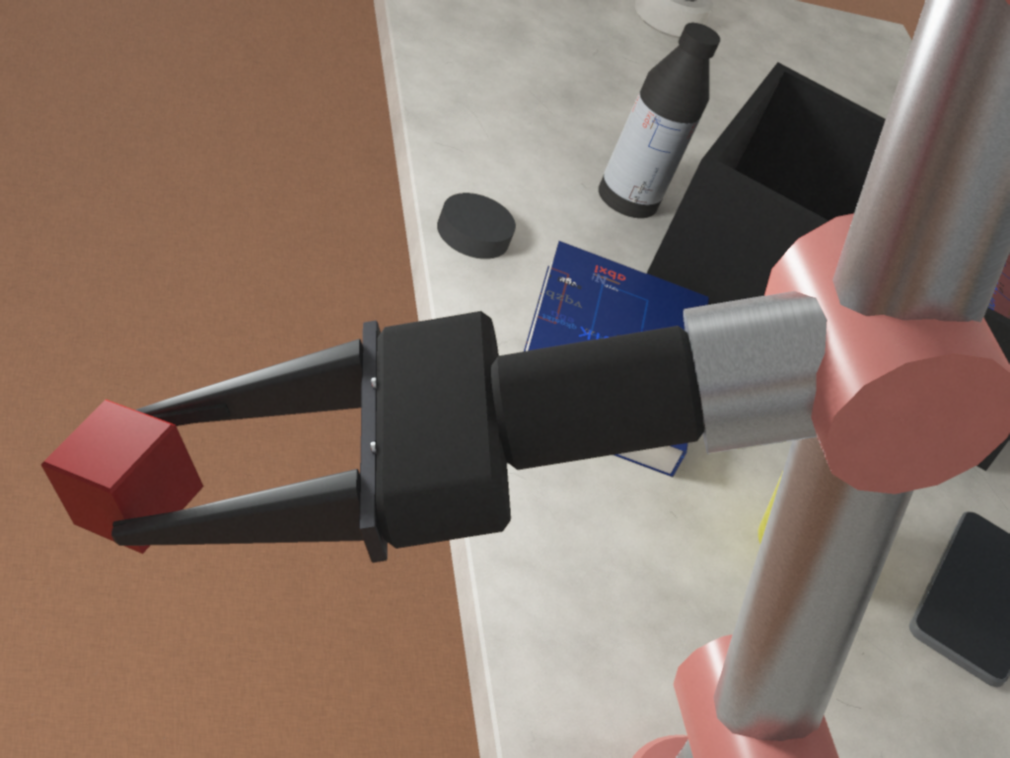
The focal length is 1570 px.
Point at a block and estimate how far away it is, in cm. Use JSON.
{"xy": [121, 470], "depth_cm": 57.1}
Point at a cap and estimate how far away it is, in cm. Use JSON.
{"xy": [475, 225], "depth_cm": 119.1}
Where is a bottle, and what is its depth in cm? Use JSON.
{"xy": [660, 125], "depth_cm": 123.8}
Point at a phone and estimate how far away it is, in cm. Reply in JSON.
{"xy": [970, 601], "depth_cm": 107.3}
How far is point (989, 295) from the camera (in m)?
0.541
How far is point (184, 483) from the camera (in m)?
0.598
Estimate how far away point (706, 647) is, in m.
0.806
